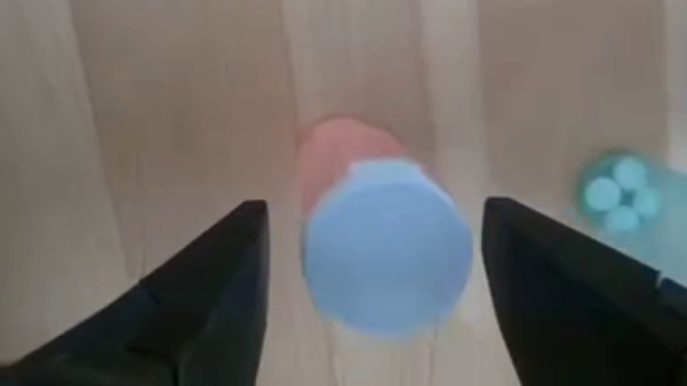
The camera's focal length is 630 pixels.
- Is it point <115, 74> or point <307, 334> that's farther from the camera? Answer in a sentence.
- Measured from the camera, the farther of point <115, 74> and point <307, 334> is point <307, 334>.
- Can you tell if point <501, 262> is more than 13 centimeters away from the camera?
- No.
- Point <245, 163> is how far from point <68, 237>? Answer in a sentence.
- A straight line from point <68, 237> to point <245, 163> would be 4.7 centimeters long.
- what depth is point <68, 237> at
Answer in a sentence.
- The estimated depth of point <68, 237> from the camera is 15.5 centimeters.
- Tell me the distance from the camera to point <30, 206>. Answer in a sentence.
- The camera depth at point <30, 206> is 15.1 centimeters.
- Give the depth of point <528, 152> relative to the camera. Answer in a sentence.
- In this image, the depth of point <528, 152> is roughly 16.1 centimeters.
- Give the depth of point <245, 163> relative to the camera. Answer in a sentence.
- Point <245, 163> sits 15.4 centimeters from the camera.
